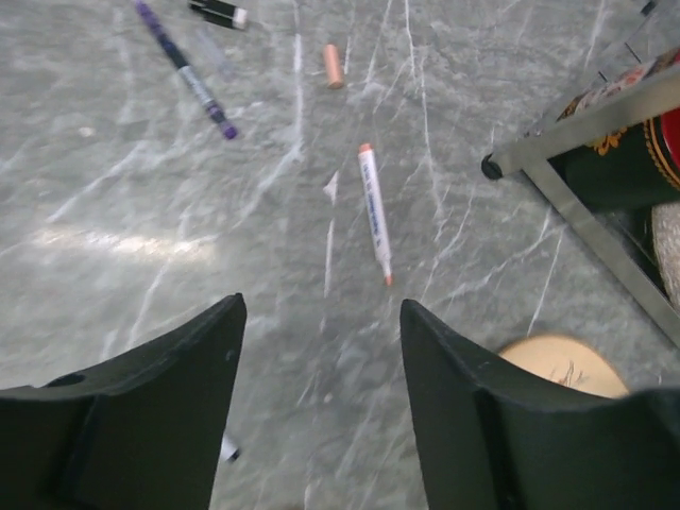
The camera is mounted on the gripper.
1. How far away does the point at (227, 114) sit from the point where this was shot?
~311 millimeters
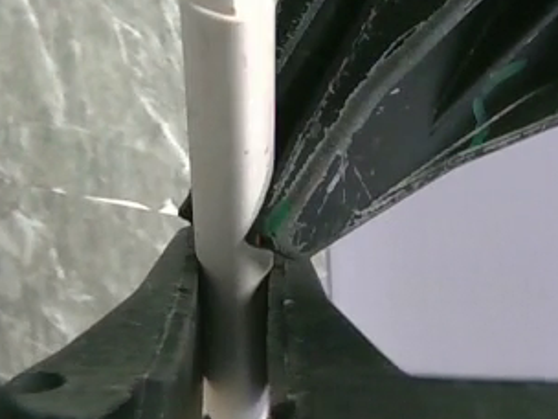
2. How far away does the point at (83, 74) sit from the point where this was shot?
~392 millimeters
